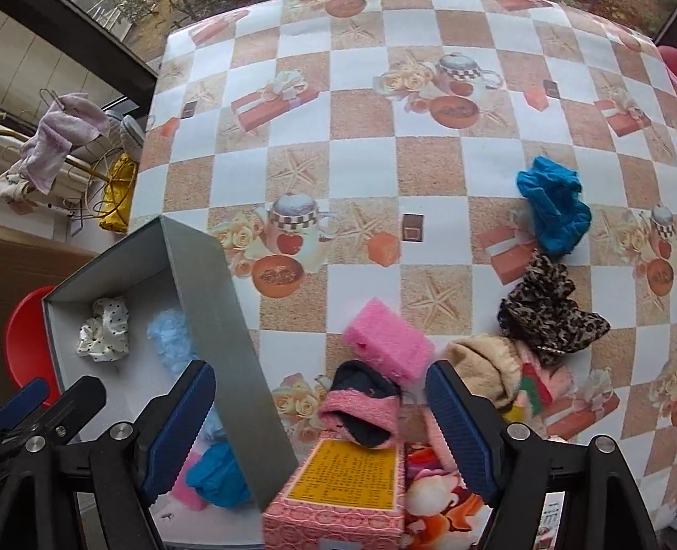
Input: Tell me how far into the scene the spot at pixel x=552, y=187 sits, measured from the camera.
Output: The spot at pixel x=552, y=187 sits about 22.5 cm away.
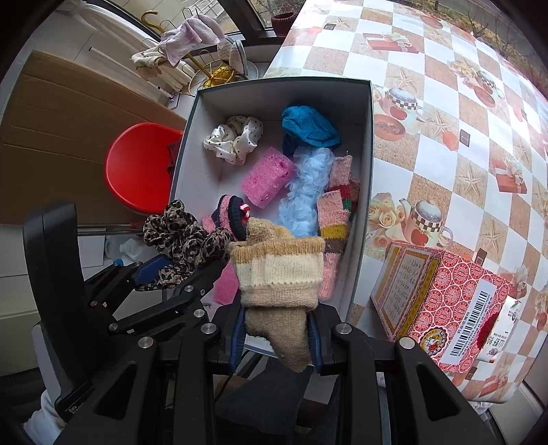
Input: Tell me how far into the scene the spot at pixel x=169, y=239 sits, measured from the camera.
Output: The spot at pixel x=169, y=239 sits about 17.5 cm away.
